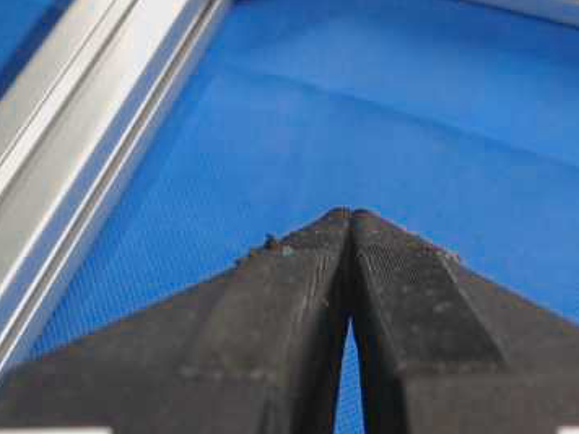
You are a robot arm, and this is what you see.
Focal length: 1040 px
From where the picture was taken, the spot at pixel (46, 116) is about 28.3 centimetres away.
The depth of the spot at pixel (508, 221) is 27.9 centimetres.
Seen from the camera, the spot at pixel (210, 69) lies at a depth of 31.8 centimetres.
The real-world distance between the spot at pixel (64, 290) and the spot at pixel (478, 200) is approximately 11.3 centimetres.
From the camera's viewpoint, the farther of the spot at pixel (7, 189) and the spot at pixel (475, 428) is the spot at pixel (7, 189).
